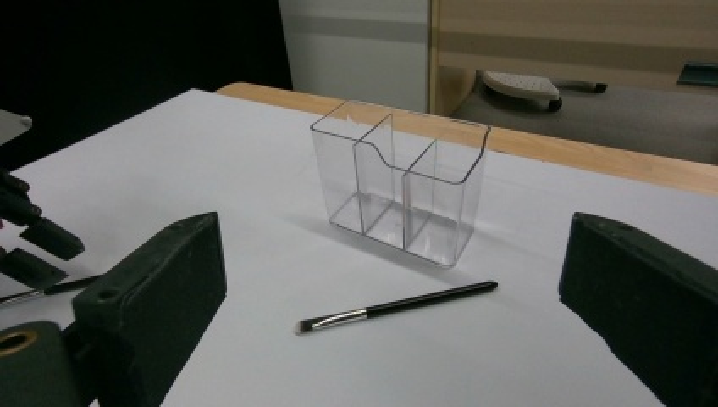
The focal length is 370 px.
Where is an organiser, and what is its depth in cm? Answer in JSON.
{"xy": [400, 209], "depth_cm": 28.8}
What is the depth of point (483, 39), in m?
1.349
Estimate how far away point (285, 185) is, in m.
0.411
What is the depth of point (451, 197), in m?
0.254
